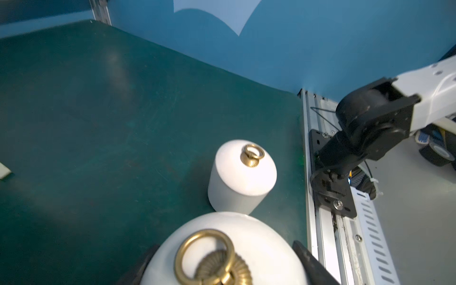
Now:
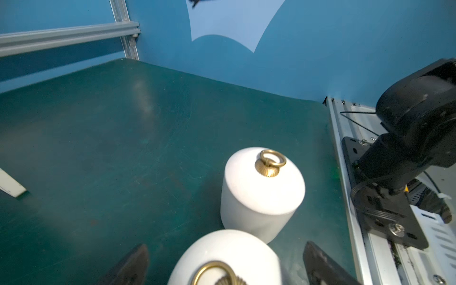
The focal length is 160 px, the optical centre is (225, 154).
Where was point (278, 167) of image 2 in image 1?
[258, 159]
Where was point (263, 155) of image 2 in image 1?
[247, 149]
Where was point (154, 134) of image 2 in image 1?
[140, 117]
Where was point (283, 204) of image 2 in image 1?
[260, 188]
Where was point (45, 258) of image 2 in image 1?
[48, 235]
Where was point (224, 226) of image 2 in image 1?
[211, 204]
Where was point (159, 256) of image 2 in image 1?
[155, 229]
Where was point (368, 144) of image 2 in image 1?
[328, 136]
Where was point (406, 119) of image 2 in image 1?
[354, 123]
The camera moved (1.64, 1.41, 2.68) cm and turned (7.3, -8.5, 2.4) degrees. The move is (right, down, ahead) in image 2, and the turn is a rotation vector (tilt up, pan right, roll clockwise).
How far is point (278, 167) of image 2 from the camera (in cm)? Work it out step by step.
In image 1: (258, 159)
Lens distortion: small
Without the rotation = (258, 159) rotated by (-7.3, 8.5, -2.4) degrees = (285, 178)
Parallax in y = 178 - 167 = 11 px
Pixels from centre = 178 - 154 = 24 px
Depth = (focal length · move down - pixels from centre · move ahead) / parallax = (160 · 1.41 - 24 · 2.68) / 11 = (225.6 - 64.32) / 11 = 161.28 / 11 = 14.7 cm
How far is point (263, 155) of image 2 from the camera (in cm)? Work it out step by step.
In image 1: (247, 149)
Lens distortion: small
Without the rotation = (247, 149) rotated by (-7.3, 8.5, -2.4) degrees = (272, 168)
Parallax in y = 168 - 155 = 13 px
Pixels from centre = 168 - 154 = 14 px
Depth = (focal length · move down - pixels from centre · move ahead) / parallax = (160 · 1.41 - 14 · 2.68) / 13 = (225.6 - 37.52) / 13 = 188.08 / 13 = 14.5 cm
